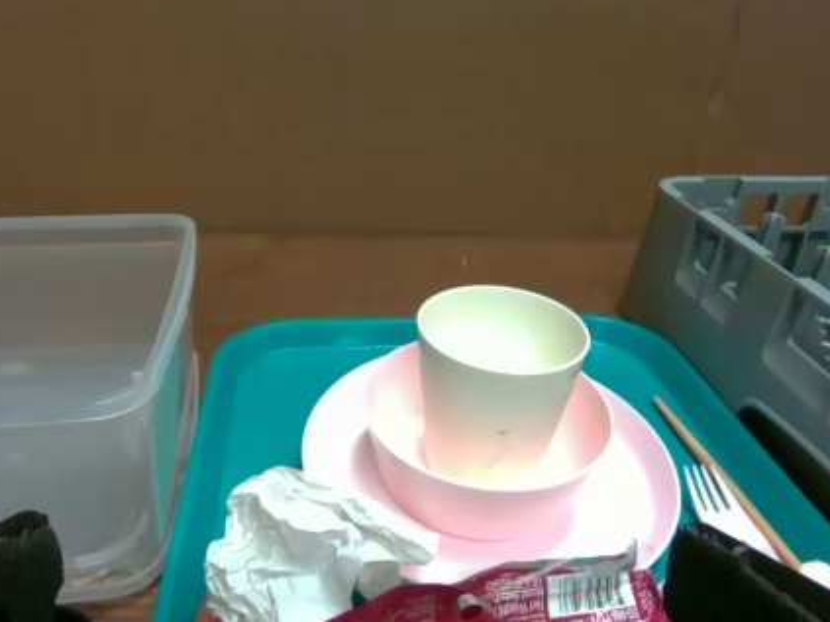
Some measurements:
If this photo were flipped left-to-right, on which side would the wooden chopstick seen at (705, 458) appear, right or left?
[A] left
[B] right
[A] left

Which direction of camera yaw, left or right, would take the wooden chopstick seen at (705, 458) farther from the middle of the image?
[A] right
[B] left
[B] left

